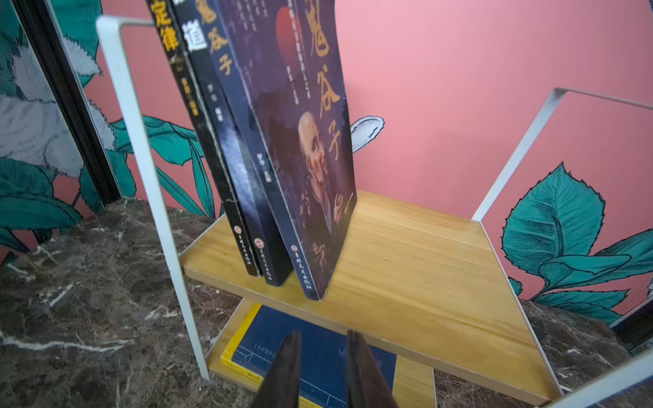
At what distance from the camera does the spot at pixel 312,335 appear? Roughly 29.3 centimeters.
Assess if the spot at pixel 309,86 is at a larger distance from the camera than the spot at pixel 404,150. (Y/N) N.
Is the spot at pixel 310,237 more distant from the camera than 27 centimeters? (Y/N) N.
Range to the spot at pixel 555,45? Roughly 32.8 centimeters.
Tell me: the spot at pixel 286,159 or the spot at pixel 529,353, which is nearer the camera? The spot at pixel 286,159.
